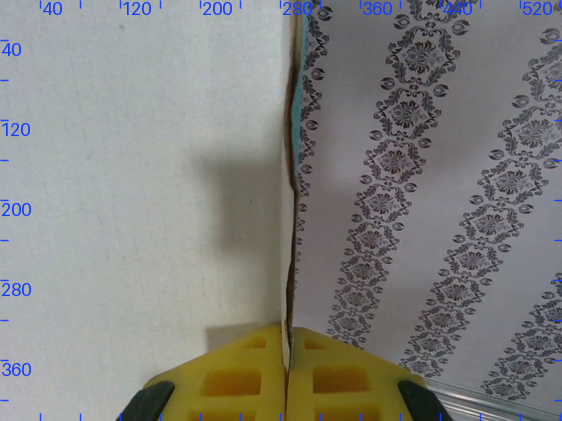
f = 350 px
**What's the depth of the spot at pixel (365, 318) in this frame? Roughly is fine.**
57 centimeters

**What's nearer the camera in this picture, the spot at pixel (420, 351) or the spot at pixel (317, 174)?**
The spot at pixel (317, 174)

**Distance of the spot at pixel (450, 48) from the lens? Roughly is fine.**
34 centimeters

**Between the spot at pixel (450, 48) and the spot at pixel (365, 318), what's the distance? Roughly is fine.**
41 centimeters

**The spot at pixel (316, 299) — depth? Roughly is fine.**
57 centimeters

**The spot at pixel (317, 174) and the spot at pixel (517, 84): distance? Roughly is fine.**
23 centimeters

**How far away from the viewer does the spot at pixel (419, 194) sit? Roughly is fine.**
43 centimeters

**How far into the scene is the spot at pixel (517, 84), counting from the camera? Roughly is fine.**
34 centimeters

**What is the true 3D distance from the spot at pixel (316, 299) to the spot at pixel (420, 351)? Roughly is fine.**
20 centimeters

